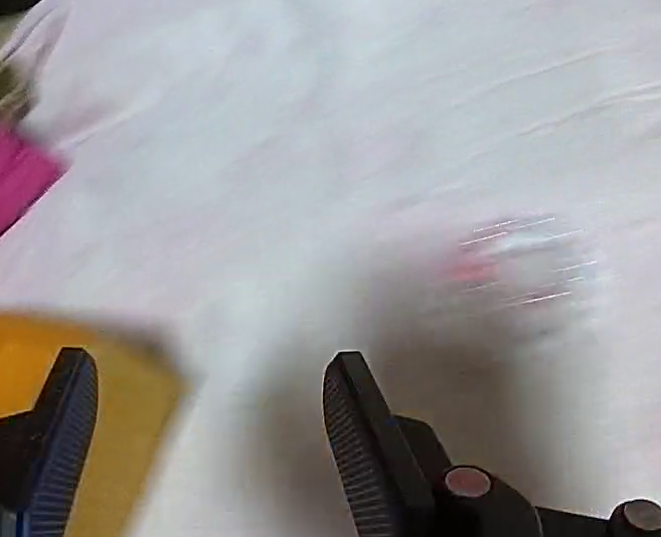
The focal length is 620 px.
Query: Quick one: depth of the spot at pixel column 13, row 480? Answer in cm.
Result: That's 7.3cm.
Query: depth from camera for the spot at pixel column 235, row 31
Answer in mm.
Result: 513mm, roughly.
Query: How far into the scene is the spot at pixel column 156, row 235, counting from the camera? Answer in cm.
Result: I'd estimate 39.3cm.
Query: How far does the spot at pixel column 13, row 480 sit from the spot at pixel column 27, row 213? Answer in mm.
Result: It's about 524mm.
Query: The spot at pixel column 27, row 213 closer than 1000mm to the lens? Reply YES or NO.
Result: YES
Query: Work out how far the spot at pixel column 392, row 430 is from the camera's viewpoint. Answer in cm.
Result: The camera is 9.4cm from the spot at pixel column 392, row 430.
